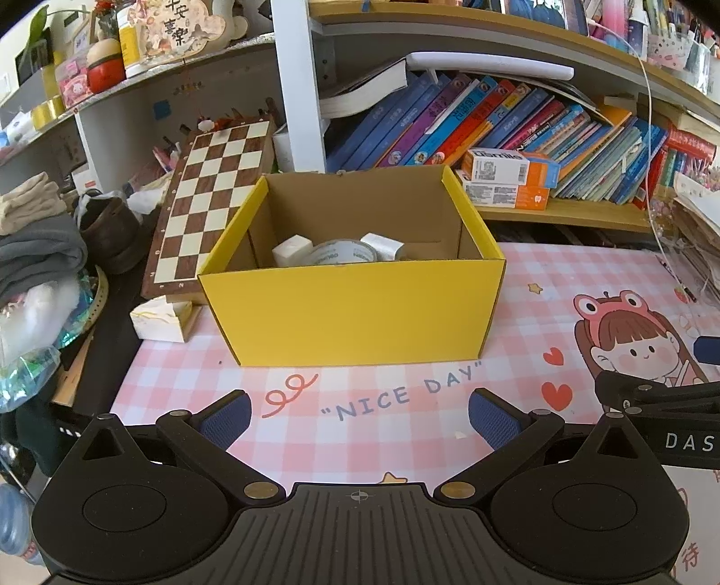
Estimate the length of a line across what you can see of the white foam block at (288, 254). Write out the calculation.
Real size ≈ 4.8 cm
Edges: (275, 262), (311, 241)
Size in the image = sqrt((311 - 275)^2 + (262 - 241)^2) = 42 px
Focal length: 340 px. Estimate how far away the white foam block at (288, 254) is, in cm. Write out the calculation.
Distance from the camera = focal length * real size / size in the image = 340 * 4.8 / 42 = 38.9 cm
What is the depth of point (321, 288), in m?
0.25
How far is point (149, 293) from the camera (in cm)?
35.3
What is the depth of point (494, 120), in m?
0.42
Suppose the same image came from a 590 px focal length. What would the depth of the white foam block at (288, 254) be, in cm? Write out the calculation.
Distance from the camera = focal length * real size / size in the image = 590 * 4.8 / 42 = 67.4 cm
